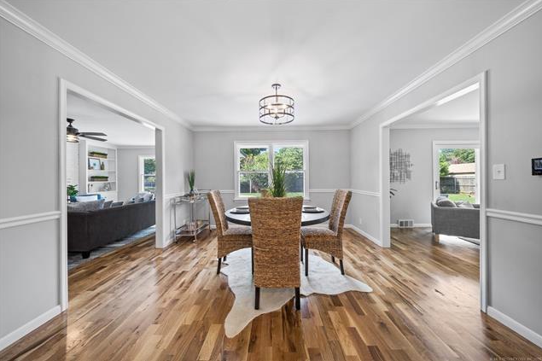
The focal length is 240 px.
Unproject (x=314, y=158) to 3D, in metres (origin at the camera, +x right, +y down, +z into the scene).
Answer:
(1.03, -0.53, 5.61)

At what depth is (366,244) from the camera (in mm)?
4203

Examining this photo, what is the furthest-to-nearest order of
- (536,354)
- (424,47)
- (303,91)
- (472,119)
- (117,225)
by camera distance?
1. (472,119)
2. (117,225)
3. (303,91)
4. (424,47)
5. (536,354)

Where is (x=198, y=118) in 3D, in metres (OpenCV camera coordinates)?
(-1.47, -1.26, 4.80)

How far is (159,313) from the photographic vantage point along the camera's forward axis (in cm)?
208

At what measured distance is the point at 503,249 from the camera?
6.32ft

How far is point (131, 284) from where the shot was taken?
2668 mm

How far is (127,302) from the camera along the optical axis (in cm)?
228

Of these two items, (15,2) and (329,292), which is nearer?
(15,2)

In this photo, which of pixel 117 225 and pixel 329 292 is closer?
pixel 329 292

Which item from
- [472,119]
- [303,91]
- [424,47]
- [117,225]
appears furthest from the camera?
[472,119]

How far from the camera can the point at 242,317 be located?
2019mm

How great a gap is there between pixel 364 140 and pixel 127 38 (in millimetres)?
4148

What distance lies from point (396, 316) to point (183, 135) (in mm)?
4763

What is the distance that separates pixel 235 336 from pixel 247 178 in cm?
415

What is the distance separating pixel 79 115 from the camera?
4.64 meters

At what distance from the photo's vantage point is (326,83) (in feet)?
10.0

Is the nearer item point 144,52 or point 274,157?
point 144,52

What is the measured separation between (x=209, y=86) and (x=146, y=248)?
2896 mm

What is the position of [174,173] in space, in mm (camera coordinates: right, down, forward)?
(-1871, -135, 4613)

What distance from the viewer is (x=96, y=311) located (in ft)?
7.00

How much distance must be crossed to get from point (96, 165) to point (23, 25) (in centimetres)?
685

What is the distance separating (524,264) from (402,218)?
161 inches
